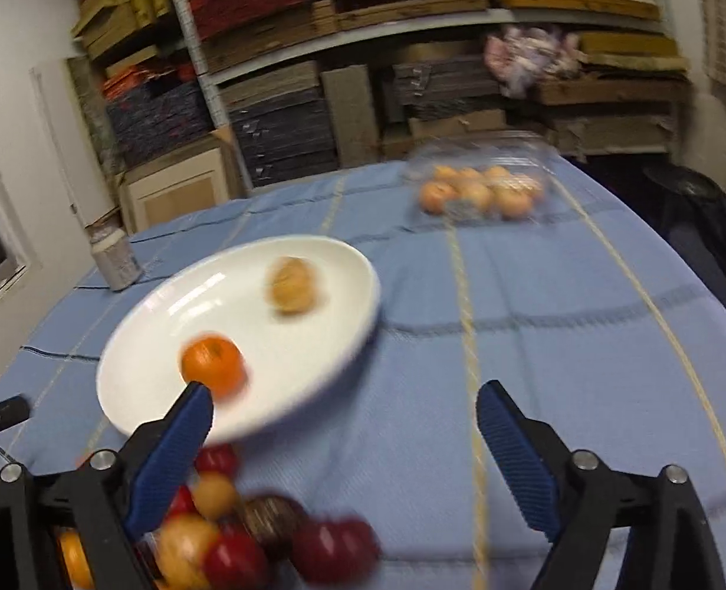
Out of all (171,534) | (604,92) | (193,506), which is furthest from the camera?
(604,92)

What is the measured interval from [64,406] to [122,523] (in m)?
0.362

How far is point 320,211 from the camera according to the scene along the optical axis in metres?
0.511

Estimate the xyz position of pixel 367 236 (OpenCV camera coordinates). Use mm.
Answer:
(6, -68, 416)

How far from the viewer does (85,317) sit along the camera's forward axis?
42.5 centimetres

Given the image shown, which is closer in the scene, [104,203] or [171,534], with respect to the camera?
[171,534]

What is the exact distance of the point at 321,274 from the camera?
0.341 meters

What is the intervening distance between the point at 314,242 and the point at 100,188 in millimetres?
1560

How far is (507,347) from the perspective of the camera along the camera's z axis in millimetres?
239

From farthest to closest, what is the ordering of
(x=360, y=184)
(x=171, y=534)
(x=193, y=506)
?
(x=360, y=184) → (x=193, y=506) → (x=171, y=534)

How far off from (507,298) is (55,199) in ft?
5.446

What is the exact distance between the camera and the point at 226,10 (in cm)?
90.0

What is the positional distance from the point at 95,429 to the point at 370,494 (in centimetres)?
25.5

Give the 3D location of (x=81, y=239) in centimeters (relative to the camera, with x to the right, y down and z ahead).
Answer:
(-122.4, -24.0, 121.9)

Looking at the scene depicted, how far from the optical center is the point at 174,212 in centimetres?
135.9

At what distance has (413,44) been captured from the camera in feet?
3.522

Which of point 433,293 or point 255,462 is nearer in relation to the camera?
point 255,462

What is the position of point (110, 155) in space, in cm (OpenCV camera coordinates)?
(-120.6, -67.1, 133.6)

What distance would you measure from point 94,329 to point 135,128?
143.0 centimetres

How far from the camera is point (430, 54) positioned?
1.073 meters

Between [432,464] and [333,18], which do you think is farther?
[333,18]

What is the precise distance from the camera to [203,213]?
2.115ft
